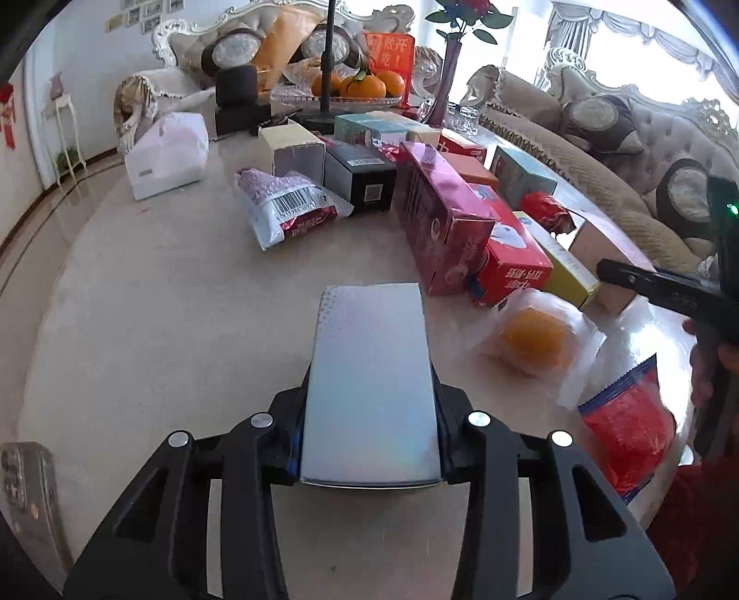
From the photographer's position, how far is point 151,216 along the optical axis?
7.93 inches

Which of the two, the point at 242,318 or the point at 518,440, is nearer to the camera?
the point at 518,440

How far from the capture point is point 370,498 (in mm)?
91

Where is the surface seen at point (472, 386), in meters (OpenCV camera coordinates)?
(0.051, 0.043, 0.129)

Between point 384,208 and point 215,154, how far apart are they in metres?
0.262

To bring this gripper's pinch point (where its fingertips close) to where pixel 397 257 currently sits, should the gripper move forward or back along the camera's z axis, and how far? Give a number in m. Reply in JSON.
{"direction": "forward", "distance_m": 0.058}

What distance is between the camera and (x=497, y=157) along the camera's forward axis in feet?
0.957

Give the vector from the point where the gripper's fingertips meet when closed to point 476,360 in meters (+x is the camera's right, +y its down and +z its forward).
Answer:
(0.057, -0.003, 0.009)

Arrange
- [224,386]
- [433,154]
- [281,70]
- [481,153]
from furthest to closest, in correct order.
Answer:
1. [281,70]
2. [481,153]
3. [433,154]
4. [224,386]

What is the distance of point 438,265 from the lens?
15.0 centimetres

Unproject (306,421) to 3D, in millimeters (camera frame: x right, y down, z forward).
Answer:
(-19, 37, 79)

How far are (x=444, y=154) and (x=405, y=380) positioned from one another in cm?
27.0

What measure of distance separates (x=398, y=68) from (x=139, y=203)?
0.596 m

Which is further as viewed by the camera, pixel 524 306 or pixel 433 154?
pixel 433 154

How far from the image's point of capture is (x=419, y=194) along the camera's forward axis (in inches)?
6.71

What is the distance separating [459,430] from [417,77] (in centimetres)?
147.1

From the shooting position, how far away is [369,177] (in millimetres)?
196

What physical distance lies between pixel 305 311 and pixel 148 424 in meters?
0.104

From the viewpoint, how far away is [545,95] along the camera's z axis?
100.1cm

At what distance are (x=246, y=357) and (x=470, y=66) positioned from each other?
1858 millimetres

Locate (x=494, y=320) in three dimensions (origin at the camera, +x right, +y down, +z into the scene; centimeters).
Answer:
(6.4, 1.0, 13.4)

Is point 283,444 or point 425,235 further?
point 425,235

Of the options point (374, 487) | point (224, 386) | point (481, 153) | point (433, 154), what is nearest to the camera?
point (374, 487)

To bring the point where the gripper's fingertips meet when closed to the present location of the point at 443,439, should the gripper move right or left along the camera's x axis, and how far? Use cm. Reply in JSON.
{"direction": "right", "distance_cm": 2.2}

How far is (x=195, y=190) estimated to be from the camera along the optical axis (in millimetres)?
234

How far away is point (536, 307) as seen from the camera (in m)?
0.118

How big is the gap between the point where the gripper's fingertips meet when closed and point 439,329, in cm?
4.7
